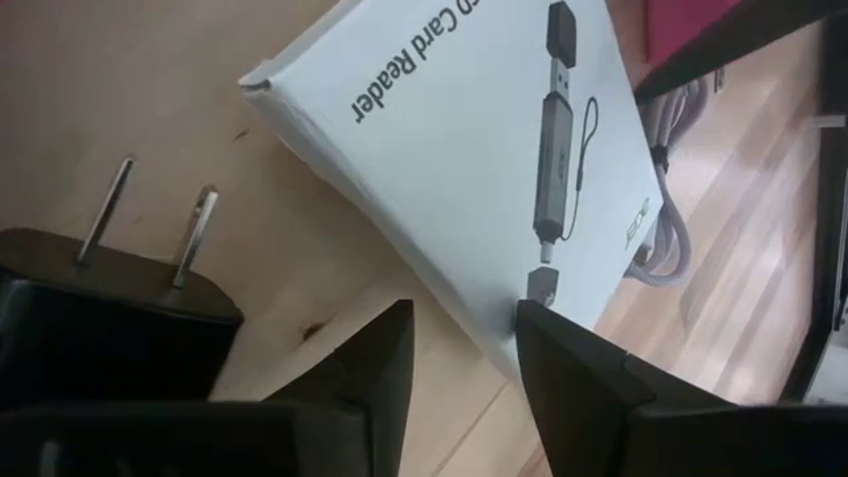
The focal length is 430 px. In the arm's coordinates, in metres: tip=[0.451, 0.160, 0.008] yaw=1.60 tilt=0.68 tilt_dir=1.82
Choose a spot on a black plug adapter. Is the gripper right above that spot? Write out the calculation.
Black plug adapter: at (107, 318)
Going straight down, the gripper lands at: (466, 314)
Gap right in the picture ≈ -0.072 m
Gap up in the picture ≈ 0.020 m
Picture right, in the arm's axes = (cos(yaw), sin(yaw)) = (cos(1.60), sin(1.60)) = (-0.029, 1.000)
Picture up, in the arm's axes = (-sin(yaw), cos(yaw)) = (-1.000, -0.029)
Move = gap right × picture right + gap up × picture up = -0.072 × (-0.029, 1.000) + 0.020 × (-1.000, -0.029) = (-0.018, -0.073) m
New position = tip + move = (0.451, 0.160) + (-0.018, -0.073) = (0.433, 0.087) m
Distance to move = √((-0.018)² + (-0.073)²) = 0.075 m
Lined up (within 0.02 m)? 0.075 ≥ 0.02, so no
